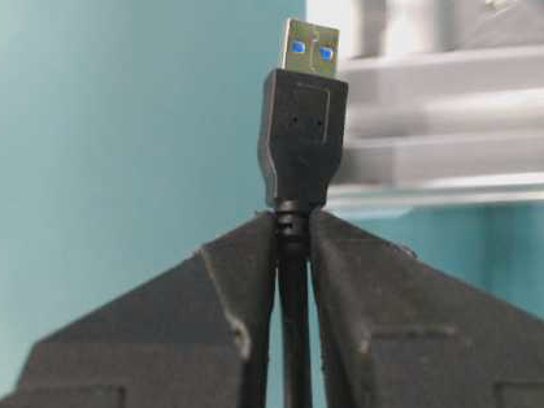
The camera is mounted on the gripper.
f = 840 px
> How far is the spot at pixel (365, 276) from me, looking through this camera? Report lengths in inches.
4.2
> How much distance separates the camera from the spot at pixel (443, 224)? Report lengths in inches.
8.3
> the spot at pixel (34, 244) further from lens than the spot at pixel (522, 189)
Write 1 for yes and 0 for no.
1
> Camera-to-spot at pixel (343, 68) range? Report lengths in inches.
7.6
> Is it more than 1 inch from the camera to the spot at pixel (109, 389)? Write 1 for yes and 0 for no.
1
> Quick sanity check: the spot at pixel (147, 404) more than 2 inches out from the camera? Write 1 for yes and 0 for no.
1
